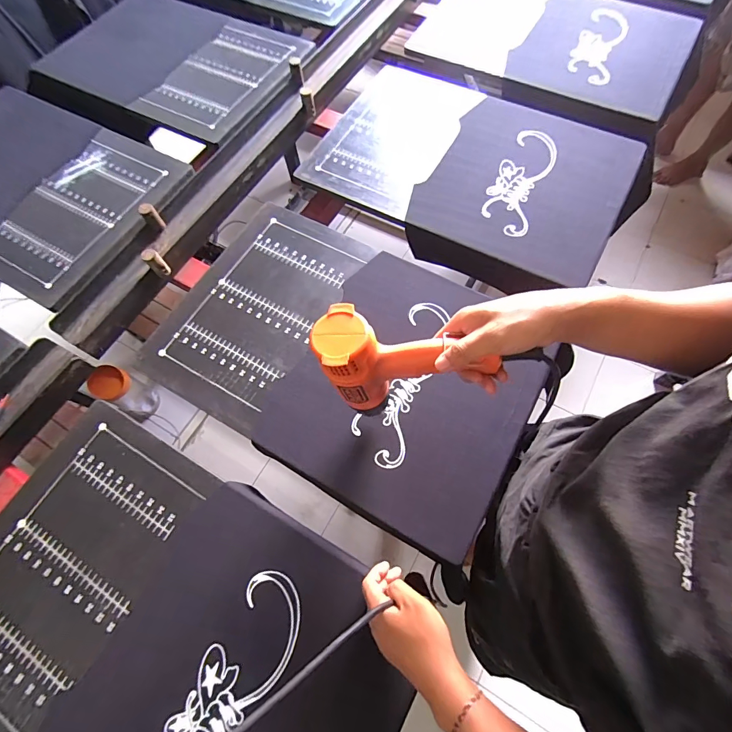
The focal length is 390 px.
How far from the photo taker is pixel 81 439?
1.937ft

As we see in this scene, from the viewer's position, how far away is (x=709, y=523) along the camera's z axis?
0.231 m

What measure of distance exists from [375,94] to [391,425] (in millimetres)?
917

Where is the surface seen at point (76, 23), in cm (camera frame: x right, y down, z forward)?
(-111.7, -131.9, 151.4)

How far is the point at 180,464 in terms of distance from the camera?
22.44 inches

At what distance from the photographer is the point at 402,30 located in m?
1.173

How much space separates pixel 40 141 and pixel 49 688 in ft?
3.514

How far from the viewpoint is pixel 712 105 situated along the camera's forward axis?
5.669ft

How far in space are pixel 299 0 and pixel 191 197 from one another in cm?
75.6

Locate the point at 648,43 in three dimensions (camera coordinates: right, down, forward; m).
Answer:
(0.669, -0.764, 0.923)

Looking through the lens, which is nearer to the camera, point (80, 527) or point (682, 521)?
point (682, 521)

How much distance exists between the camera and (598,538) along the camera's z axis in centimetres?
31.9

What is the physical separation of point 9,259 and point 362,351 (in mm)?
811

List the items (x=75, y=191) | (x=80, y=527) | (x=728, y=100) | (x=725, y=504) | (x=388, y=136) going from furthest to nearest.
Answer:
1. (x=728, y=100)
2. (x=388, y=136)
3. (x=75, y=191)
4. (x=80, y=527)
5. (x=725, y=504)

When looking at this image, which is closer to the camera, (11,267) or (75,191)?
(11,267)

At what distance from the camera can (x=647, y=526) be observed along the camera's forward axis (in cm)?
28.1

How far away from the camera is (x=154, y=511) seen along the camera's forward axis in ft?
1.790

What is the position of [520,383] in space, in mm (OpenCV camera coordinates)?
(237, 28, 595)

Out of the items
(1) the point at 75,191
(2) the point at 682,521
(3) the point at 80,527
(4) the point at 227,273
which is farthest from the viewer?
(1) the point at 75,191

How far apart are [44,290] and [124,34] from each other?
2.734 feet

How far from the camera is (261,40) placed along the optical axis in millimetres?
1024

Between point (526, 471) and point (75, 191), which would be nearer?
point (526, 471)

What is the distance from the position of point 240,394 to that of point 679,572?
1.810 feet
